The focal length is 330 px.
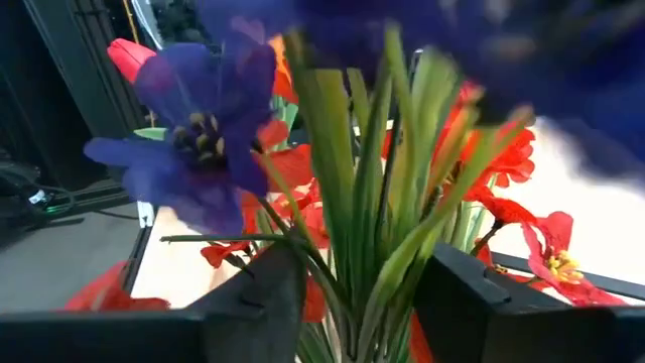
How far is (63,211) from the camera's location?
64.5cm

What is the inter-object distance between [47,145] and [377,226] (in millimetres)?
2887

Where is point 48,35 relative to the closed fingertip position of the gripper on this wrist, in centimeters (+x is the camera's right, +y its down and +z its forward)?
(-174.6, -91.7, 188.2)

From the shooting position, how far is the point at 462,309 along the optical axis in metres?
0.067

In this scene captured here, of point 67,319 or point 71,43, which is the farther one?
point 71,43

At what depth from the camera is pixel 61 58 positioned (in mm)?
2066

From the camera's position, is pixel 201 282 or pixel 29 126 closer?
pixel 201 282

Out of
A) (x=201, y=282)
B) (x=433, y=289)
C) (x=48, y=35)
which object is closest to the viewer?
(x=433, y=289)

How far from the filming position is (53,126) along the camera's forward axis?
222.5cm

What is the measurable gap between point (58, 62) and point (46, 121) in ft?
1.379

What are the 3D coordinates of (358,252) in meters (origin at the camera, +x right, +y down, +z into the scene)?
(0.008, 0.018, 0.083)

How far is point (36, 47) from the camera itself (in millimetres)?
2076

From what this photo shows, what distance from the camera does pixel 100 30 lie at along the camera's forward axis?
53.0cm

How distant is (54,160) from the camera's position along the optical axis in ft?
7.412

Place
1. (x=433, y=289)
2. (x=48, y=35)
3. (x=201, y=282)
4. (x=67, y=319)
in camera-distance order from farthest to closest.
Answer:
1. (x=48, y=35)
2. (x=201, y=282)
3. (x=433, y=289)
4. (x=67, y=319)

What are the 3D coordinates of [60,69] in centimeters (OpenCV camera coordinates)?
(-174.4, -72.8, 209.0)

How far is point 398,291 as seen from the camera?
83 millimetres

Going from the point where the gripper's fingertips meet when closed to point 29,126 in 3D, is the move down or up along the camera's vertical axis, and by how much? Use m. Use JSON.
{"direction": "up", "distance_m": 0.371}

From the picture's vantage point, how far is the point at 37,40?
81.84 inches

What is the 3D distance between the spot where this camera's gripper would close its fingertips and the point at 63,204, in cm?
77.8

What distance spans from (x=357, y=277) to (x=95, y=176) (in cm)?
312.1

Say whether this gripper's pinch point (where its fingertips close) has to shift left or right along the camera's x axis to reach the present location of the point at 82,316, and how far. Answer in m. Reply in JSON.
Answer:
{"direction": "left", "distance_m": 0.037}

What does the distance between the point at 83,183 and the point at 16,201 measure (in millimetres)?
2295

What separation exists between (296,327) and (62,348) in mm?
57

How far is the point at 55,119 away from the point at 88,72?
40.1 centimetres

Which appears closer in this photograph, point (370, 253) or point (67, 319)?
point (67, 319)

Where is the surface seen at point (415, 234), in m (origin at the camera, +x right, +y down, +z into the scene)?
(0.021, 0.013, 0.079)
